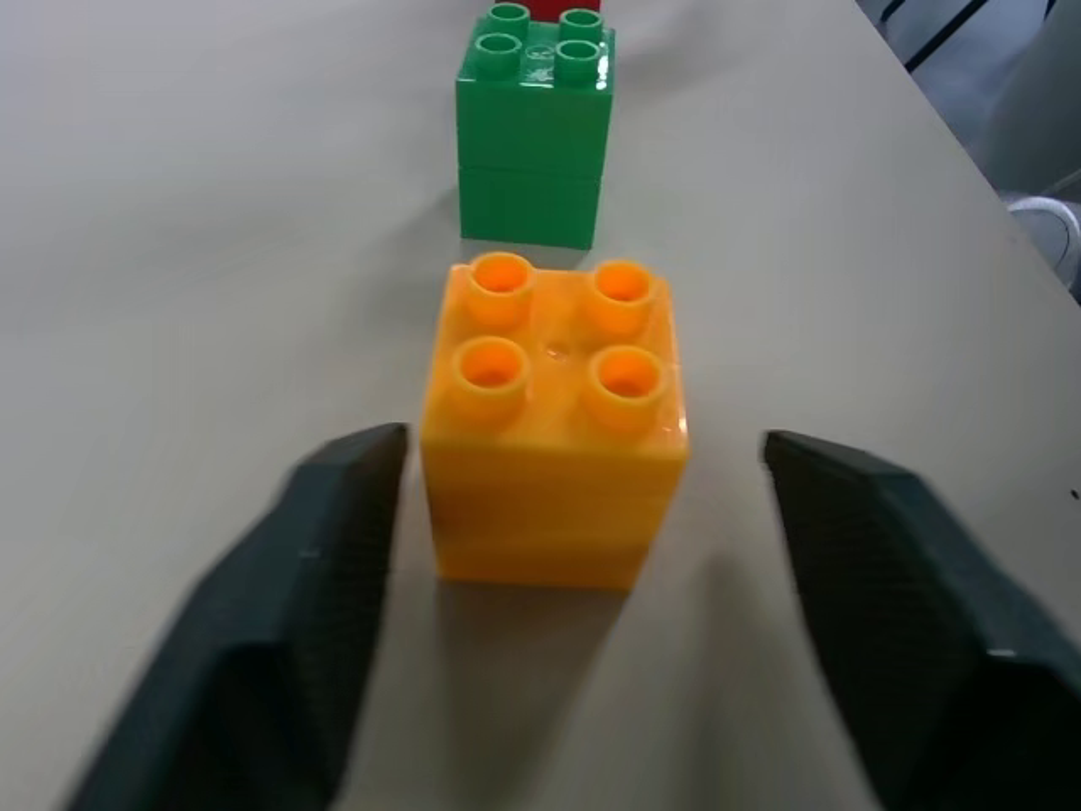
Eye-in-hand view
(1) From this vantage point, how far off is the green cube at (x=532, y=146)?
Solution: 14 cm.
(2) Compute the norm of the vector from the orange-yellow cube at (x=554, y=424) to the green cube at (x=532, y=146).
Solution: 8 cm.
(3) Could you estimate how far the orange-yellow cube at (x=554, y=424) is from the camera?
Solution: 8 cm.
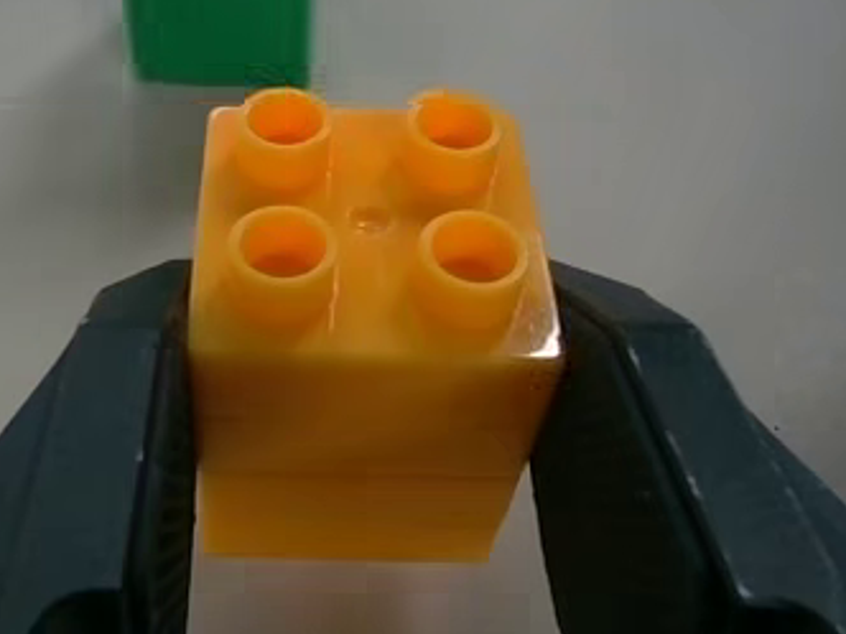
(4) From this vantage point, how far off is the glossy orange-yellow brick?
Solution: 9 cm.
